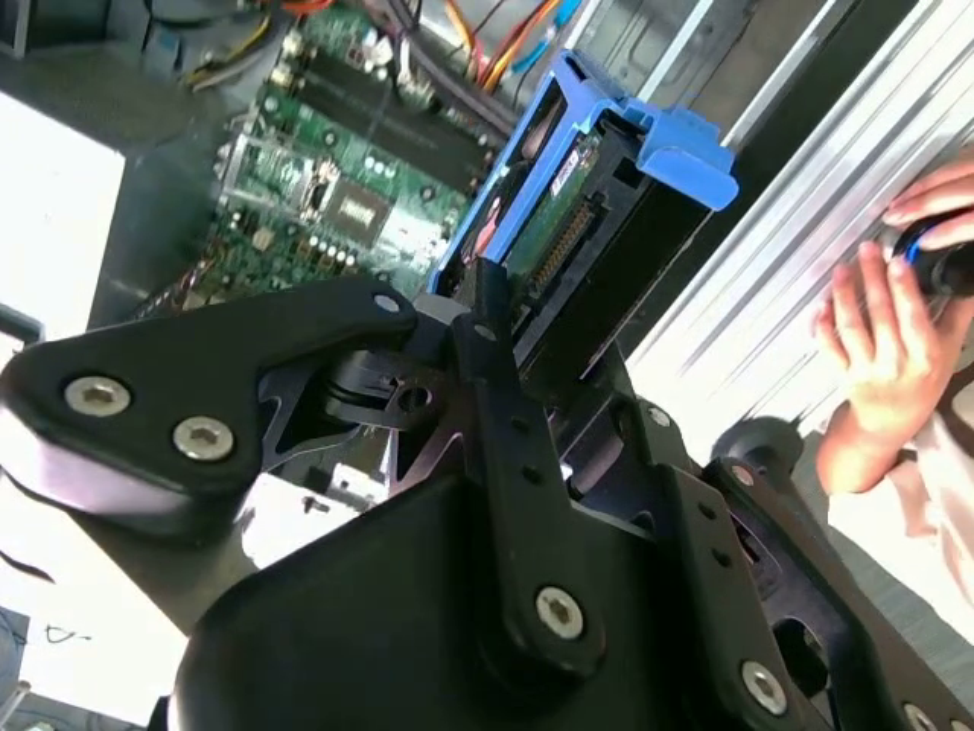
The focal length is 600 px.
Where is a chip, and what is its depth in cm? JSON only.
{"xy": [356, 212], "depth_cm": 43.2}
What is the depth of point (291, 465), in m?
0.377
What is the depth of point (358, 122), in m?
0.398
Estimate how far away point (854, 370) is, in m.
0.460
